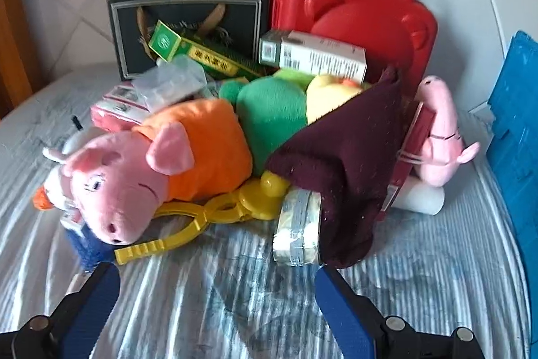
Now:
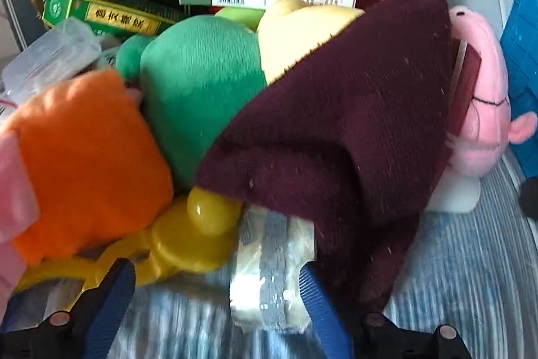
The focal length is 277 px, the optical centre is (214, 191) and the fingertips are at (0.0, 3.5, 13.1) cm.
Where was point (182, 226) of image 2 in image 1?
[256, 191]
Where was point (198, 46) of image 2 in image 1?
[275, 97]
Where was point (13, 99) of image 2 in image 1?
[141, 101]
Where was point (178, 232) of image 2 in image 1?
[253, 194]
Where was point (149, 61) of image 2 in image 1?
[245, 99]
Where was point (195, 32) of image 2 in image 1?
[273, 89]
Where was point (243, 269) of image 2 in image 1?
[282, 225]
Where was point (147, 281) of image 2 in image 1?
[231, 221]
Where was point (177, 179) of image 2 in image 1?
[254, 165]
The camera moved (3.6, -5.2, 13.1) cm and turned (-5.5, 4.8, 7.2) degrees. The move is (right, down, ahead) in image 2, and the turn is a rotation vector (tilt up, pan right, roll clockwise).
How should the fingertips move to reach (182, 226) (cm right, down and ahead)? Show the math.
Match in image 1: (256, 191)
Lens distortion: small
Without the rotation = (256, 191) rotated by (5.5, -4.8, -7.2) degrees = (231, 161)
Disparity in y = 161 − 226 = -65 px
Pixels from centre = 161 − 191 = -30 px
Depth = (focal length × move down − pixels from centre × move ahead) / disparity = (277 × (-5.2) − (-30) × 13.1) / (-65) = (-1440.4 − (-393)) / (-65) = -1047.4 / (-65) = 16.1 cm
Right of the camera = (x − centre x) × depth / focal length = (182 − 214) × 16.1 / 277 = -1.9 cm
Down from the camera = (y − centre y) × depth / focal length = (226 − 191) × 16.1 / 277 = 2.0 cm
From the fingertips = (right, down, depth) − fingertips = (-1.9, 2.0, 16.1) − (0.0, 3.5, 13.1) = (-1.9, -1.5, 3.0) cm
Would the fingertips close on that exact spot? no
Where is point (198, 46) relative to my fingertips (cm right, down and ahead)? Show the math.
Match in image 1: (275, 97)
Lens distortion: too large to triangulate
Estimated depth ≈ 14.0 cm
Right of the camera ≈ -0.9 cm
Down from the camera ≈ -8.2 cm
From the fingertips = (right, down, depth) − fingertips = (-0.9, -8.2, 14.0) − (0.0, 3.5, 13.1) = (-0.9, -11.7, 0.9) cm
Would the fingertips close on that exact spot? no
